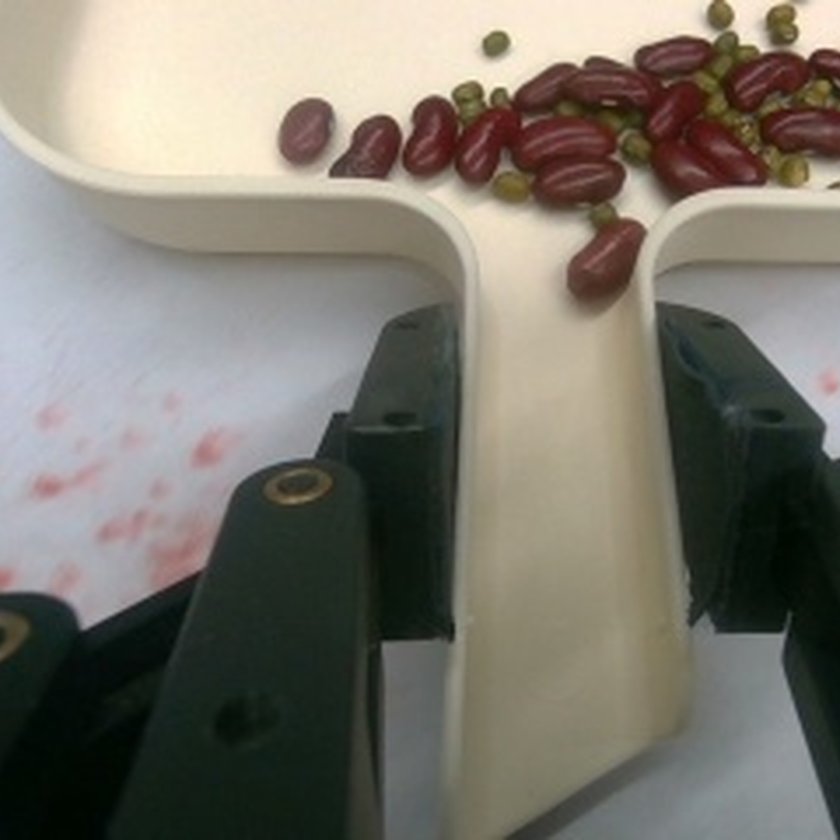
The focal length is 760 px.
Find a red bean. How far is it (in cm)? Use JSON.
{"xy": [600, 271], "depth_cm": 10.7}
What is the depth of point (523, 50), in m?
0.13
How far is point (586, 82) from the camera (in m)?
0.12
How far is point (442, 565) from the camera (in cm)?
7.7
